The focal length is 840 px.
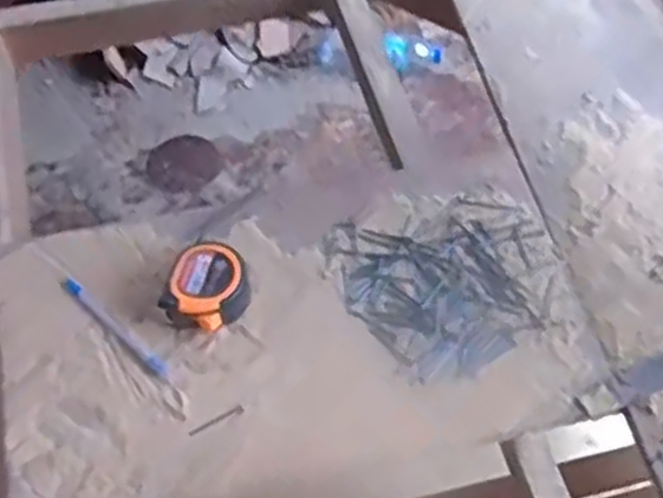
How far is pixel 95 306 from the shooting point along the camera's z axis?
773 millimetres

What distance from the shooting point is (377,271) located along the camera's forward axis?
79.0 centimetres

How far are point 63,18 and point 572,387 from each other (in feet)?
2.337

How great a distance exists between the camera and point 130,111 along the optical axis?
2054 mm

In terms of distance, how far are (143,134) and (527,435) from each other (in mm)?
1521

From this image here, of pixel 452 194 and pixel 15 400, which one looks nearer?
pixel 15 400

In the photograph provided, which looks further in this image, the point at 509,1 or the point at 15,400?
the point at 509,1

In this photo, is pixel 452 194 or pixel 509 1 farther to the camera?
pixel 509 1

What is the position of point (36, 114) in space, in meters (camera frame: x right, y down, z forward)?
(-0.654, -0.288, 1.975)

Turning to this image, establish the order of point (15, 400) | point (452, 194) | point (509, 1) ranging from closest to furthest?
point (15, 400), point (452, 194), point (509, 1)

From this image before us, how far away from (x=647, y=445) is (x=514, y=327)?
0.153 m

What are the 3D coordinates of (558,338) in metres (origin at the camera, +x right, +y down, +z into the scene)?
(0.203, 0.081, 0.742)

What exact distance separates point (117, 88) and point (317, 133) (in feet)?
1.615

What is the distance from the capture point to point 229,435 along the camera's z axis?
0.698 metres

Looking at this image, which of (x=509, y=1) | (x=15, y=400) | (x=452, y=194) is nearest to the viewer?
(x=15, y=400)

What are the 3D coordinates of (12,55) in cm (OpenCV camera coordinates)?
(-36.7, -21.7, 103.9)

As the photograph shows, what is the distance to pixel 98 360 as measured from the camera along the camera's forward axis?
74.2cm

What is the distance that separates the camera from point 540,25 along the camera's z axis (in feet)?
3.220

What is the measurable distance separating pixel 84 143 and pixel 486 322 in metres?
1.431

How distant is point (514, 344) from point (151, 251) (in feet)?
1.158

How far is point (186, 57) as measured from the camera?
6.988 feet

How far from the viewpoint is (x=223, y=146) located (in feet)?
6.586

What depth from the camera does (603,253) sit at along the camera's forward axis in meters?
0.803
